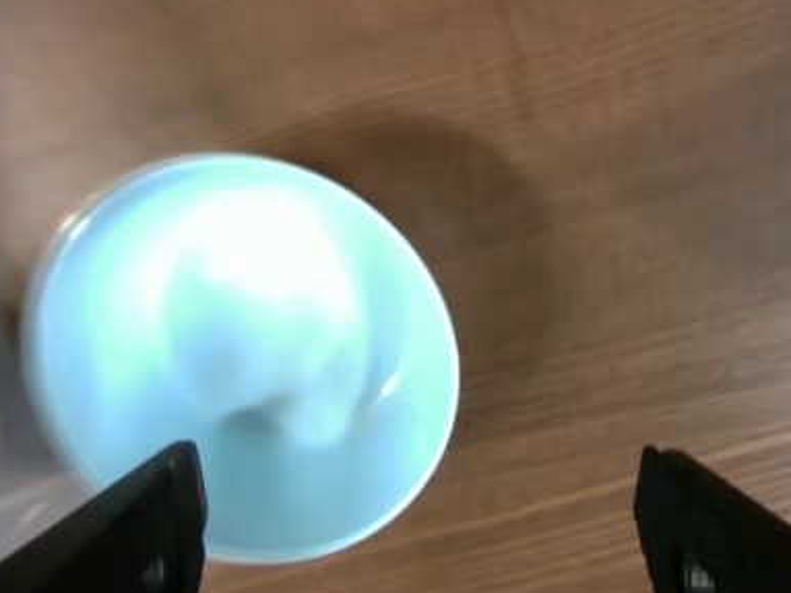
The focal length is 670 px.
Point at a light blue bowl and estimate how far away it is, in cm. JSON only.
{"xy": [240, 331], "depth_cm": 22.4}
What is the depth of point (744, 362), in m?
0.22
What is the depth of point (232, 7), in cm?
20.3
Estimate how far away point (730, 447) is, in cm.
22.5
